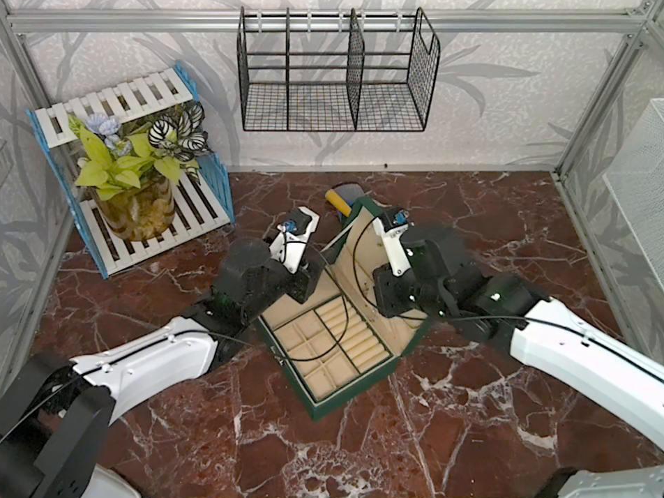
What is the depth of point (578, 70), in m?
1.076
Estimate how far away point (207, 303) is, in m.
0.695
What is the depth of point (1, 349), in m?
0.972
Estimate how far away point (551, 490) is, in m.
0.668
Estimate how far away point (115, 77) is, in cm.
107.9
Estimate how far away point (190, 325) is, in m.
0.624
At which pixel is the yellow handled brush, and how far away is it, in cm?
(342, 196), 115.4 cm
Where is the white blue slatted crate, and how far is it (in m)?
(203, 203), 1.142 m
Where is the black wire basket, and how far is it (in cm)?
(298, 71), 108.1 cm
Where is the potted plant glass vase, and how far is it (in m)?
(132, 171), 0.881 m
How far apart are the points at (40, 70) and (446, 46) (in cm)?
82.8
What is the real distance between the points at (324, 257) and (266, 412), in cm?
30.1
